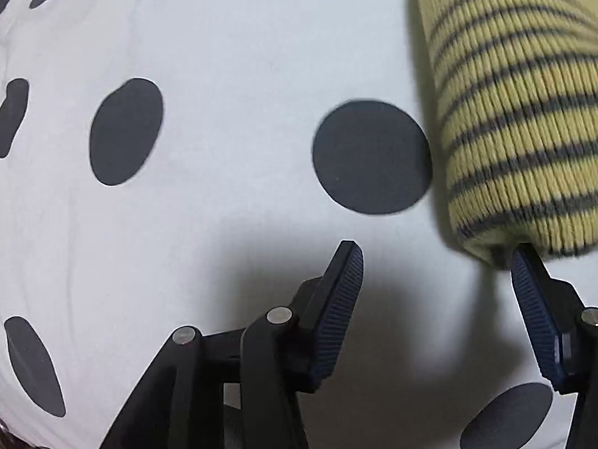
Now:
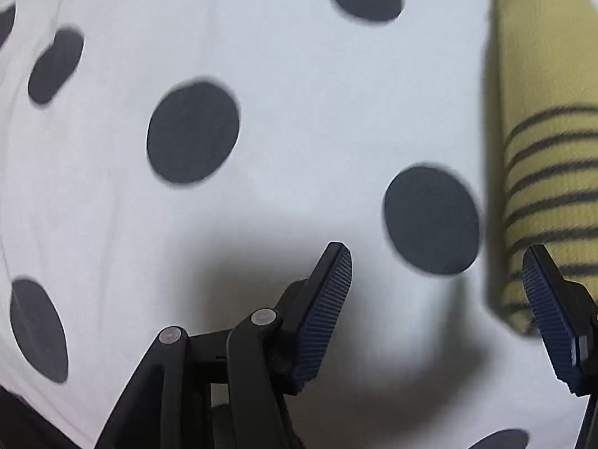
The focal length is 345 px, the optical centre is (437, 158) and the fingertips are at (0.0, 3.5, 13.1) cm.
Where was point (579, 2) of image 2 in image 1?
out of view
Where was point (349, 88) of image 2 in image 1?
[266, 49]
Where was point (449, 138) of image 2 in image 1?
[375, 71]
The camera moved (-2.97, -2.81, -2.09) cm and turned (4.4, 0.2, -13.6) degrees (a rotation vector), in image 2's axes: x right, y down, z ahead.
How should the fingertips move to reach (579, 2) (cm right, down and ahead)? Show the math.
Match in image 1: out of view, so can't triangulate
Depth by eye ≈ 24.4 cm
Right of the camera ≈ 11.6 cm
Down from the camera ≈ -12.7 cm
From the fingertips = (right, down, depth) − fingertips = (11.6, -12.7, 24.4) − (0.0, 3.5, 13.1) = (11.6, -16.2, 11.3) cm
If I closed now, would that point be between the fingertips? no
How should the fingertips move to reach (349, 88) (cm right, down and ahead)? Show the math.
Match in image 1: (266, 49)
Lens distortion: too large to triangulate
Depth by eye ≈ 19.4 cm
Right of the camera ≈ -5.1 cm
Down from the camera ≈ -4.1 cm
From the fingertips = (right, down, depth) − fingertips = (-5.1, -4.1, 19.4) − (0.0, 3.5, 13.1) = (-5.1, -7.6, 6.3) cm
If I closed now, would that point be between the fingertips? no
